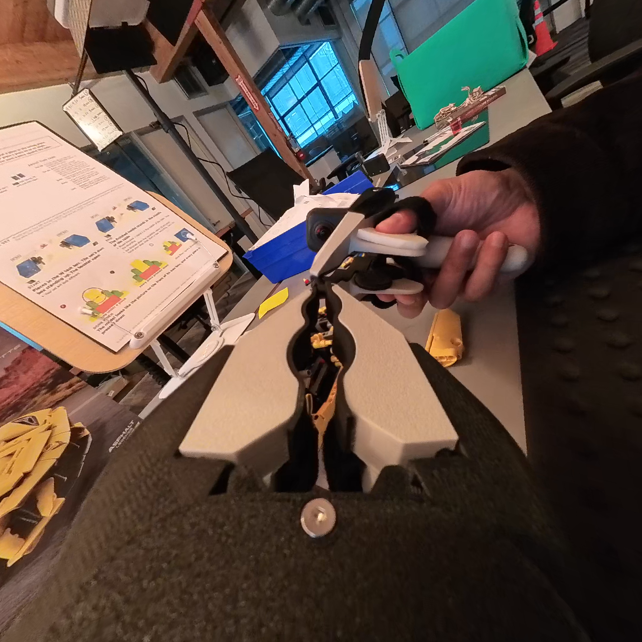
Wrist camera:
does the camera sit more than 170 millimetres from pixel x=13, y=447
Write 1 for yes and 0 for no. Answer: 1
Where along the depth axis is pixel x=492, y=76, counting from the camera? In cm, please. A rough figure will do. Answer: 102 centimetres.
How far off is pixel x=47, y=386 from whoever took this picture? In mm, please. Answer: 400 millimetres.
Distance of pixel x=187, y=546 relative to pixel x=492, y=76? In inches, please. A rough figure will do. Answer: 58 inches.
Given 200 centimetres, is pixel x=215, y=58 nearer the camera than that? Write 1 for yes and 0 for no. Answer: 0
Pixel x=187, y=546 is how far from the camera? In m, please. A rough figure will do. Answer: 0.05 metres.
